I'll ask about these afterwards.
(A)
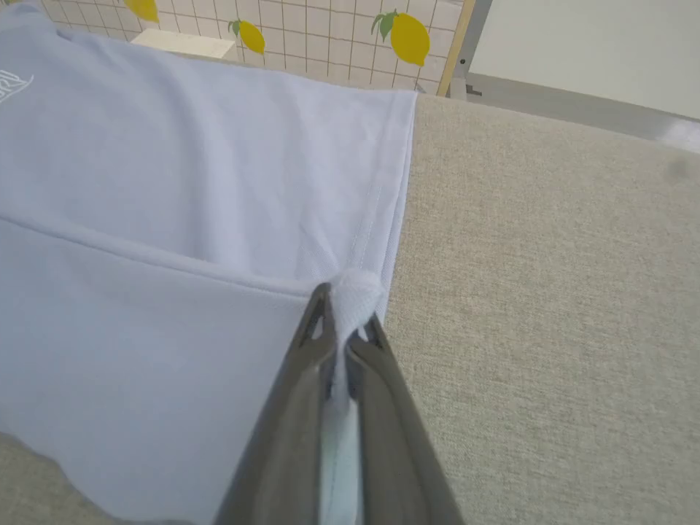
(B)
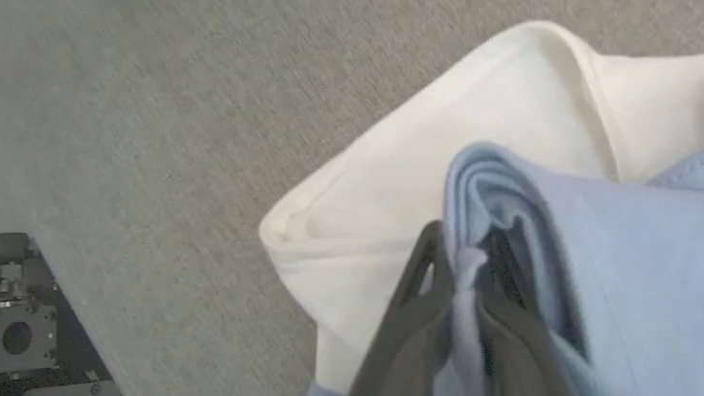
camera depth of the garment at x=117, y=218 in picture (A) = 7.4 in.
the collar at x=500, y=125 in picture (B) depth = 6.2 in.
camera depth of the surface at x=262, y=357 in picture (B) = 6.8 in.
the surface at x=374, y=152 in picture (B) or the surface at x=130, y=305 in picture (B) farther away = The surface at x=130, y=305 in picture (B).
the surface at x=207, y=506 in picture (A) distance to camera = 4.9 in.
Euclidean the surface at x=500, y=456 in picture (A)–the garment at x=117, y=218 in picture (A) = 8.5 in.
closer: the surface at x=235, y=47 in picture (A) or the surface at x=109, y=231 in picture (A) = The surface at x=109, y=231 in picture (A).
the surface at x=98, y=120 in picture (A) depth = 9.2 in.
